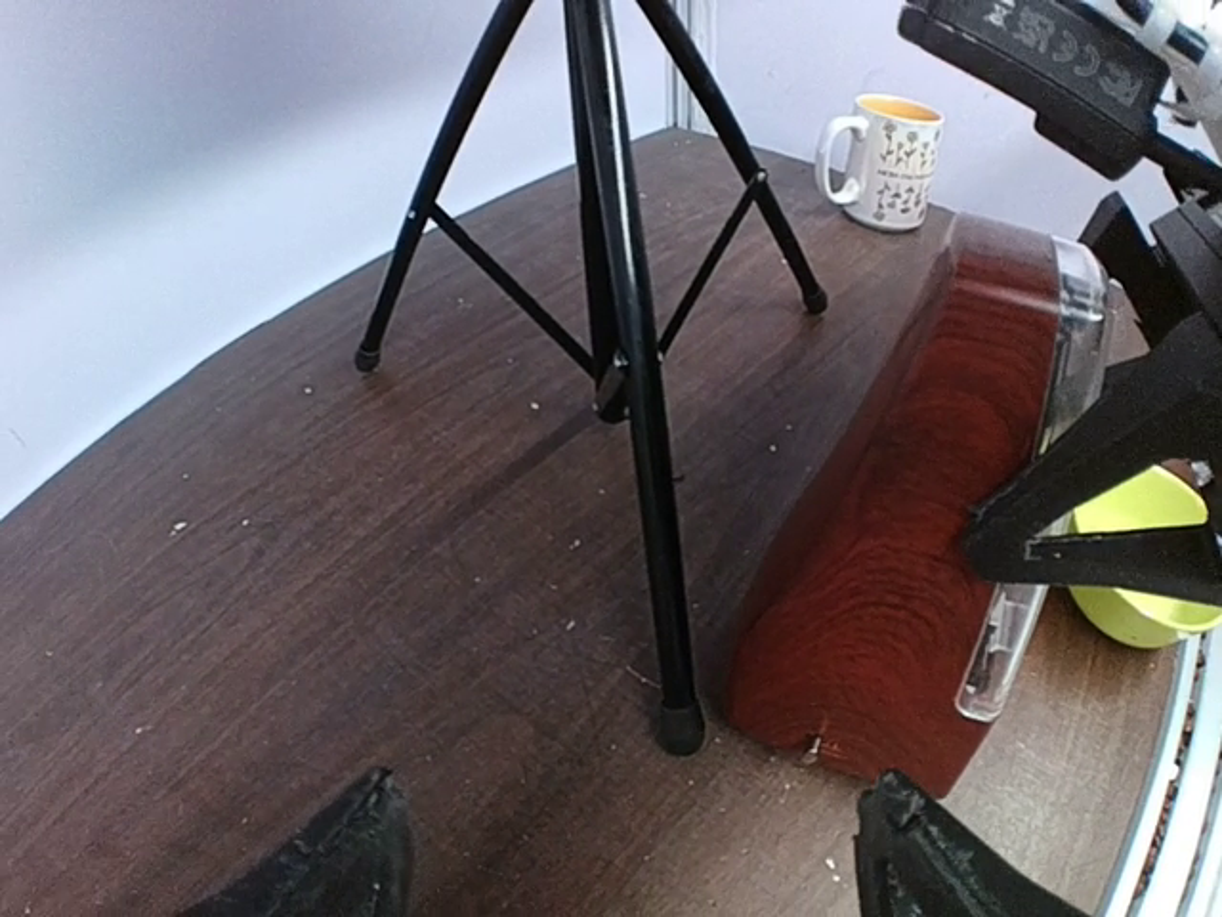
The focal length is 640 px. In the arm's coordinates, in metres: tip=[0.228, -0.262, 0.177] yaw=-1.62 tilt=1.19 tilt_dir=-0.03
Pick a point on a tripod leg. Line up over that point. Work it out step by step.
Tripod leg: pixel (472, 77)
Spot straight below the gripper: (648, 909)
Error right in the picture ~ -0.073 m
Error up in the picture ~ 0.277 m
Picture right, in the arm's axes = (cos(yaw), sin(yaw)) = (cos(-1.62), sin(-1.62)) = (-0.049, -0.999)
Picture up, in the arm's axes = (-sin(yaw), cos(yaw)) = (0.999, -0.049)
Move = error right * picture right + error up * picture up = -0.073 * (-0.049, -0.999) + 0.277 * (0.999, -0.049) = (0.280, 0.059) m
Goal = tip + move = (0.228, -0.262) + (0.280, 0.059) = (0.508, -0.203) m
Distance to move = sqrt(0.280**2 + 0.059**2) = 0.286 m
Already lined up (within 0.02 m)? 0.286 >= 0.02, so no
